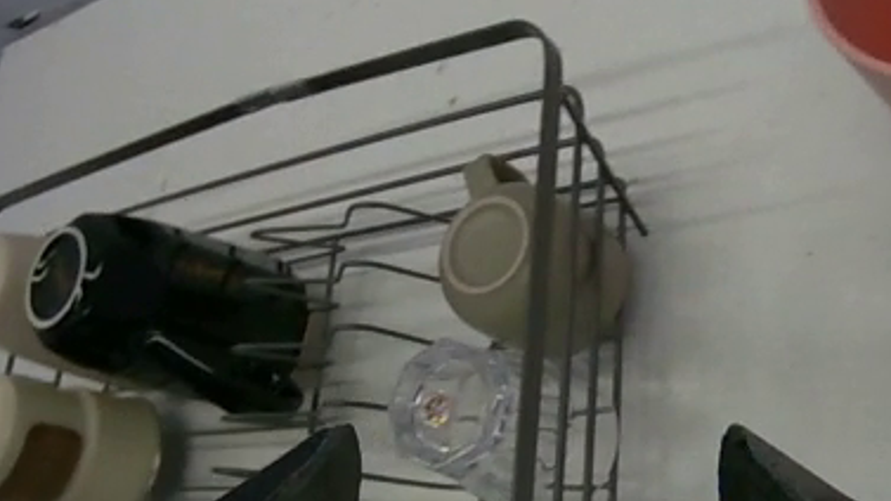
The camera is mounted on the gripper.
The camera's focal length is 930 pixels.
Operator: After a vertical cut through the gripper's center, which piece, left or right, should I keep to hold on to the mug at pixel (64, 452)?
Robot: left
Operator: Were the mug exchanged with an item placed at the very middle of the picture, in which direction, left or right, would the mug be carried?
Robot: right
